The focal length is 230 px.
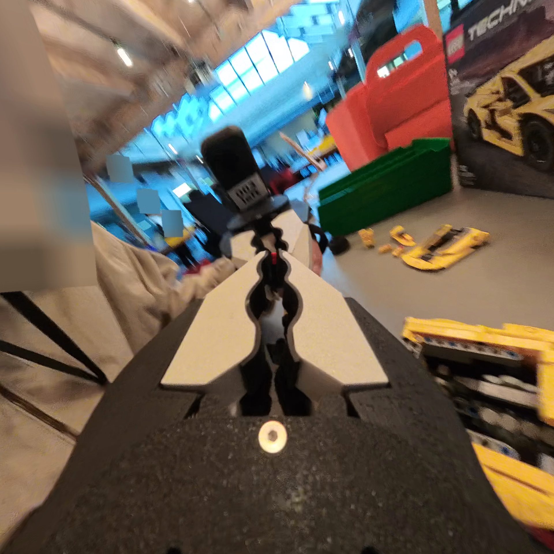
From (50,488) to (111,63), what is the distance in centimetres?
553.5

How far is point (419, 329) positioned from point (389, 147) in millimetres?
631

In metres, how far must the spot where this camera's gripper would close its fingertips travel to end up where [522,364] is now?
0.183

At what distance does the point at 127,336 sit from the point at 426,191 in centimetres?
63.8

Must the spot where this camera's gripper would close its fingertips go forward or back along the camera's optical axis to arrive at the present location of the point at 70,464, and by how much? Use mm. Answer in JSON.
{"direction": "back", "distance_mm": 103}

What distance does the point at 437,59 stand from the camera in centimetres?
55.4

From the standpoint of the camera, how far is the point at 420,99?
0.590 m

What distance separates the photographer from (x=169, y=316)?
43.4 cm

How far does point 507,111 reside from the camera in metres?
0.328

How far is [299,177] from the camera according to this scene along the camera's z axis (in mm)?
3405

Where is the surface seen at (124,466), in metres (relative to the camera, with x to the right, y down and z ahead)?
(-0.030, 0.037, 0.045)

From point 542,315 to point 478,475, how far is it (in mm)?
257

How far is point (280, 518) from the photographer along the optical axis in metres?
0.039

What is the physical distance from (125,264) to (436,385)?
442 millimetres

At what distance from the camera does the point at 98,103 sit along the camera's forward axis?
4091 millimetres

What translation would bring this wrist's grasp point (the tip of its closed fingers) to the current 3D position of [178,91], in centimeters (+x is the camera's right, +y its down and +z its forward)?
(-186.1, -349.8, 423.9)

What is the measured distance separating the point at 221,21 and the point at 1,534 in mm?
5961

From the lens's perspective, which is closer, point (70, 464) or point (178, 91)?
point (70, 464)

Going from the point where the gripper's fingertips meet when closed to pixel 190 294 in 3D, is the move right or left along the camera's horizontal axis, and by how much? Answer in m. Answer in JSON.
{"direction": "left", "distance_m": 0.161}

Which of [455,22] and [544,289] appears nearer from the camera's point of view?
[544,289]

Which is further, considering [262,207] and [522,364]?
[262,207]

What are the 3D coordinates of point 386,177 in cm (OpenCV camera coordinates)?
(22.8, -20.8, 48.5)

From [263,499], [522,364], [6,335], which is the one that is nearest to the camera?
[263,499]

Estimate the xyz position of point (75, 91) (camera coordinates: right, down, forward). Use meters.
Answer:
(-3.108, -2.859, 3.579)

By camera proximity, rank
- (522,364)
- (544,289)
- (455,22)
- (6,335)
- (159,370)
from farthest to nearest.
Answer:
(455,22) → (6,335) → (544,289) → (522,364) → (159,370)

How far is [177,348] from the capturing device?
74 mm

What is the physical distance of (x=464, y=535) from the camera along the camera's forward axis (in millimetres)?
38
